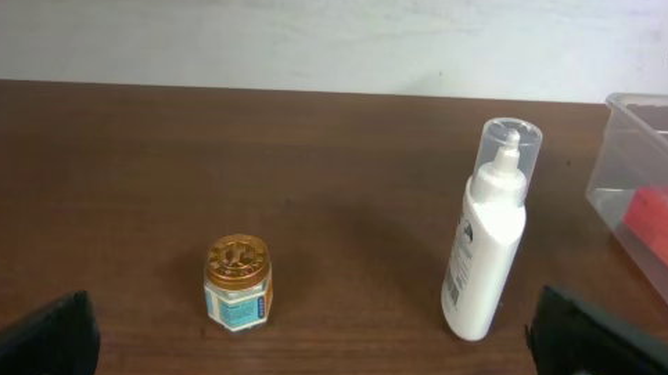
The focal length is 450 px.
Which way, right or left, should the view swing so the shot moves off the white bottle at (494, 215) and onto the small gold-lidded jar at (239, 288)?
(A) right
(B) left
B

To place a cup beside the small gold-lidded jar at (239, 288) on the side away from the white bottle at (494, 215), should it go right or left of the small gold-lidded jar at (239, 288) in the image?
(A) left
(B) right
A

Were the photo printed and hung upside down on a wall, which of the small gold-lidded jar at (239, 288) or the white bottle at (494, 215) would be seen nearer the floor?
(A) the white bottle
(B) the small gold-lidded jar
A

